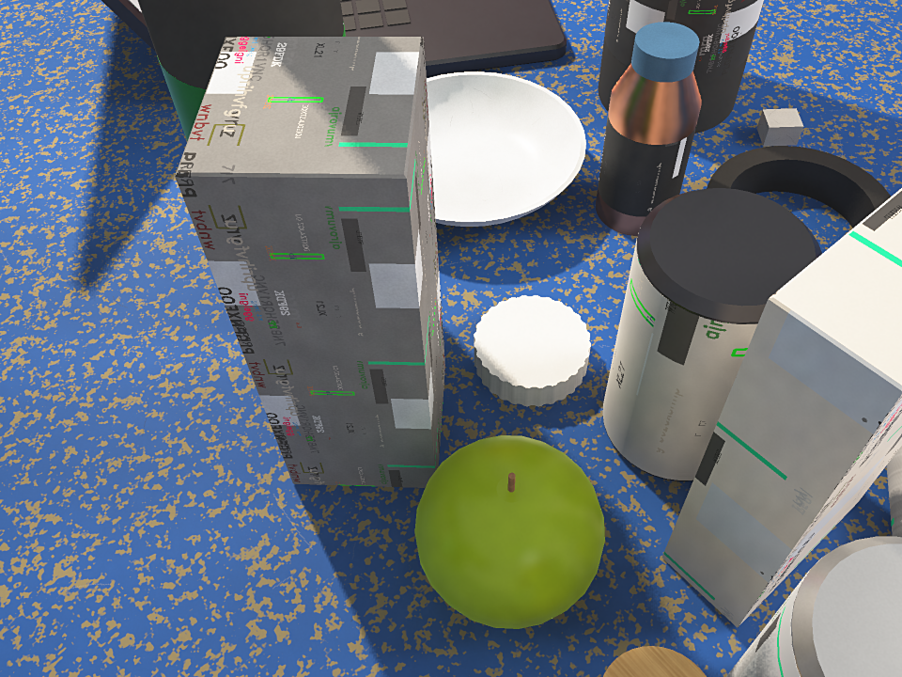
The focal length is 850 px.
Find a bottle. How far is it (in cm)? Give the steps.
Pixel: (649, 127)
Edges: (624, 233), (674, 22)
Size in pixels = √((674 − 624)² + (233 − 22)²) = 217 px
Actual size ≈ 11.4 cm
Distance = focal length × actual size ÷ size in pixels = 850 × 11.4 ÷ 217 = 44.7 cm
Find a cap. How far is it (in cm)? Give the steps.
Pixel: (531, 350)
Edges: (474, 350), (589, 350)
Size in pixels = 589 − 474 = 115 px
Actual size ≈ 5.6 cm
Distance = focal length × actual size ÷ size in pixels = 850 × 5.6 ÷ 115 = 41.4 cm
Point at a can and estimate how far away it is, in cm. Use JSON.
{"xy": [694, 320], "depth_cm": 29.3}
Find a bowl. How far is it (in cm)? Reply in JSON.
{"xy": [498, 147], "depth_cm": 51.9}
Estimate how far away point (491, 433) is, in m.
0.40
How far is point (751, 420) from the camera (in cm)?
25.9
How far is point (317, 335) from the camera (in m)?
0.30
